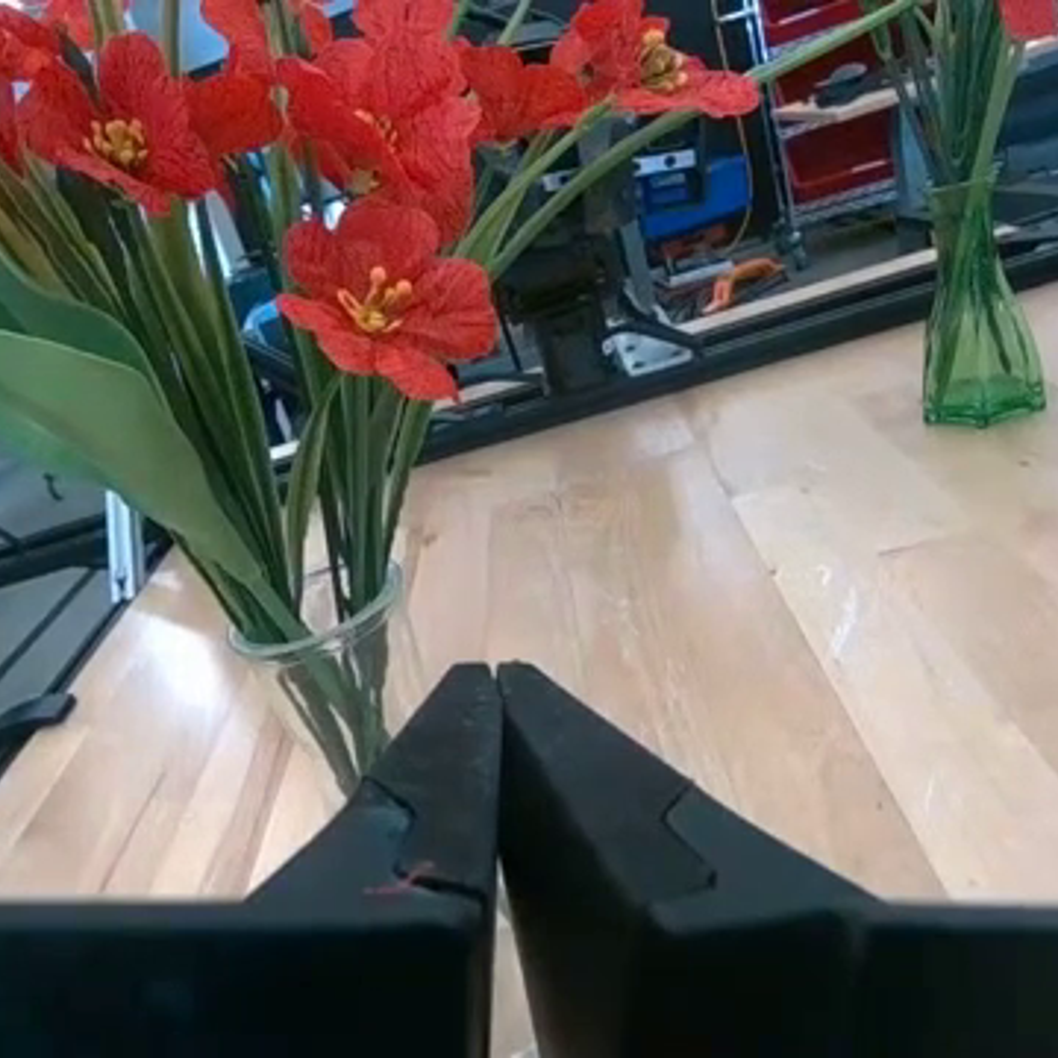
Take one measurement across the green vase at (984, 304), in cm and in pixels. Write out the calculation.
Real size ~ 12.7 cm
Edges: (984, 180), (984, 427)
Size in pixels = 427 - 180 = 247 px
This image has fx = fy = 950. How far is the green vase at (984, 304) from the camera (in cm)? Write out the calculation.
Distance from the camera = focal length * real size / size in pixels = 950 * 12.7 / 247 = 48.8 cm
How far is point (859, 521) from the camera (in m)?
0.47
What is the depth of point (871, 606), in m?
0.40
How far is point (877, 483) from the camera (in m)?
0.49
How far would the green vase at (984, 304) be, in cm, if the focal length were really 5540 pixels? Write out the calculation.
Distance from the camera = focal length * real size / size in pixels = 5540 * 12.7 / 247 = 284.9 cm
